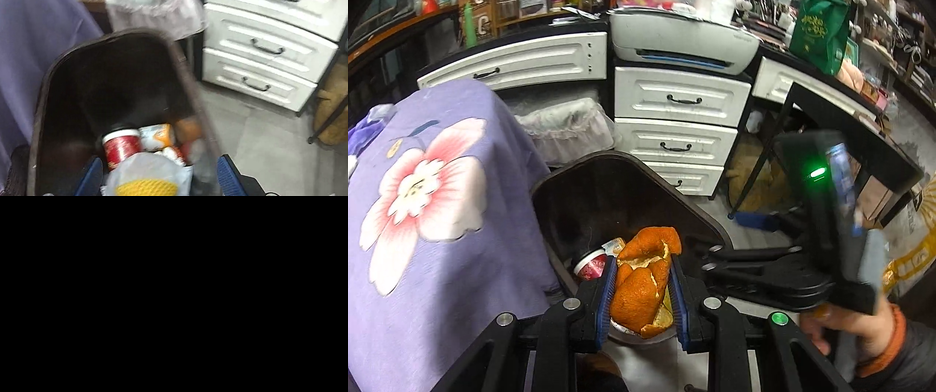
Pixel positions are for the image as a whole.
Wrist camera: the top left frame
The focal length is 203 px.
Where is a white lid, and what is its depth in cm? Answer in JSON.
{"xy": [122, 134], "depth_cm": 40.1}
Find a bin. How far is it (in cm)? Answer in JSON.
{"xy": [54, 104], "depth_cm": 28.0}
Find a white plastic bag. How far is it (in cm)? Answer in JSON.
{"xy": [149, 166], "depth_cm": 32.7}
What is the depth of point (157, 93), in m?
0.398
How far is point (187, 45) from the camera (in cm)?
84.1
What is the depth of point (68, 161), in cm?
28.4
